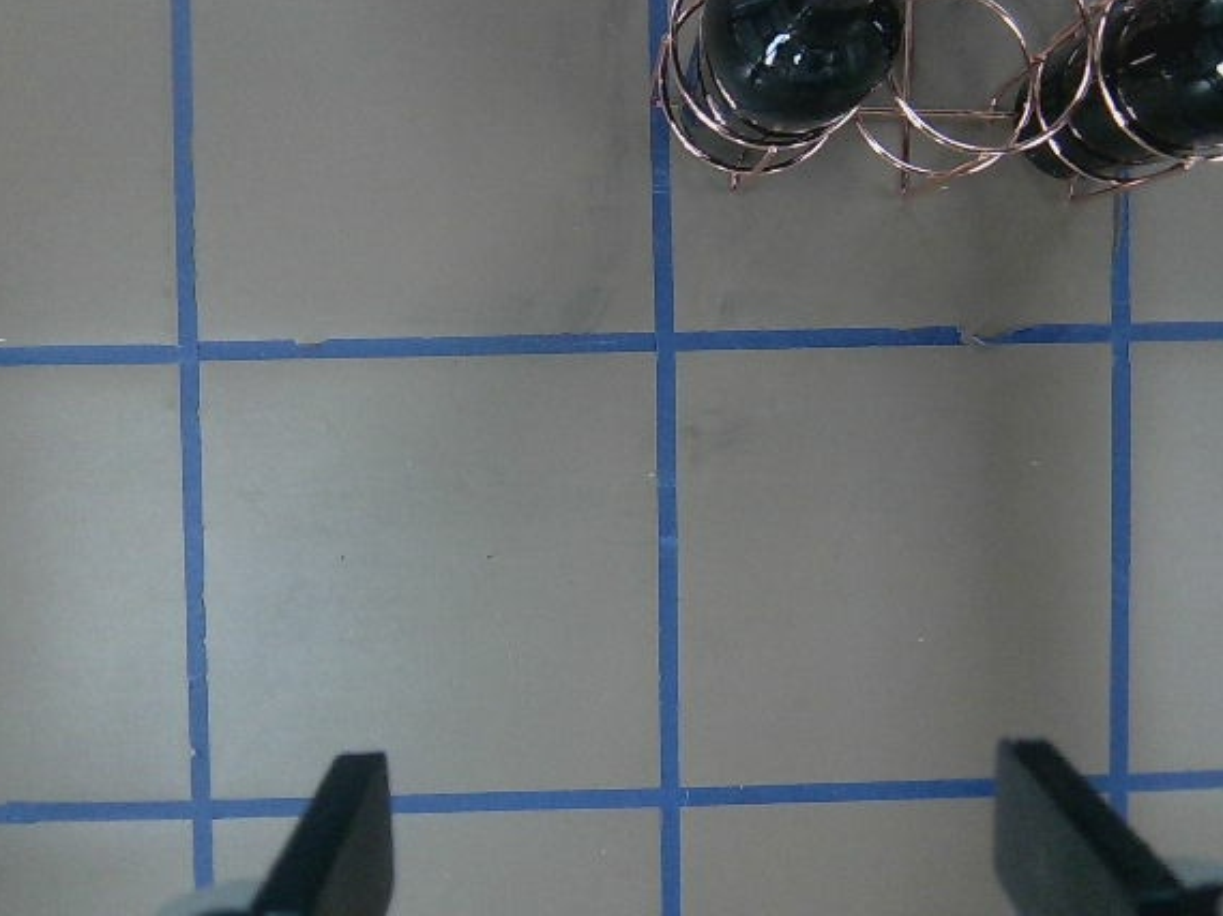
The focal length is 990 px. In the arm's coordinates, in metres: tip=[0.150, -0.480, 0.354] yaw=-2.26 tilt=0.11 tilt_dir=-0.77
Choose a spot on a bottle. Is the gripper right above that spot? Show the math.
Bottle: at (801, 35)
Spot straight below the gripper: (631, 526)
Error right in the picture ≈ 0.053 m
Error up in the picture ≈ 0.181 m
Picture right, in the arm's axes = (cos(yaw), sin(yaw)) = (cos(-2.26), sin(-2.26)) = (-0.636, -0.772)
Picture up, in the arm's axes = (-sin(yaw), cos(yaw)) = (0.772, -0.636)
Move = error right * picture right + error up * picture up = 0.053 * (-0.636, -0.772) + 0.181 * (0.772, -0.636) = (0.106, -0.156) m
Goal = tip + move = (0.150, -0.480) + (0.106, -0.156) = (0.256, -0.636) m
Length of the move = sqrt(0.106^2 + (-0.156)^2) = 0.189 m
Lined up (within 0.02 m)? 0.189 >= 0.02, so no
